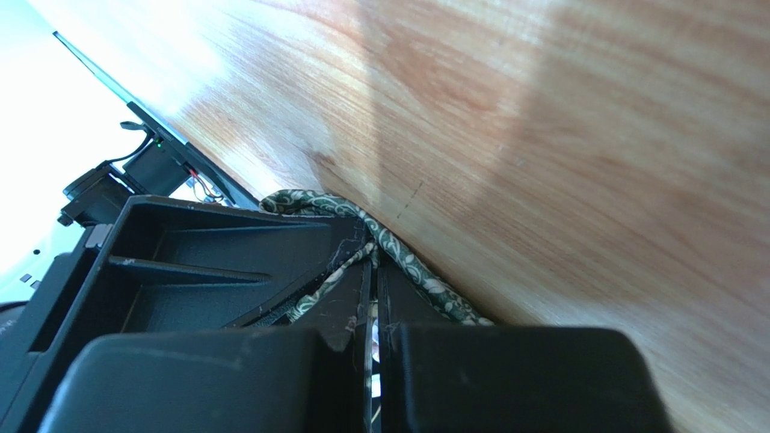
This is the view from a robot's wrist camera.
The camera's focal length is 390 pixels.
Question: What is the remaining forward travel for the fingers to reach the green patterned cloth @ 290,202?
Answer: 1.4 cm.

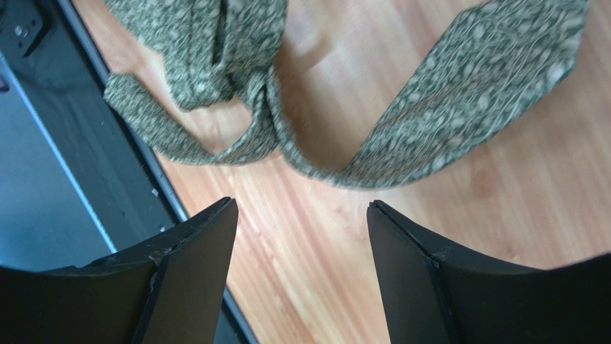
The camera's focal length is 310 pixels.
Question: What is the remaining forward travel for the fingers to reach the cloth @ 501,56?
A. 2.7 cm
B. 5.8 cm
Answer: B.

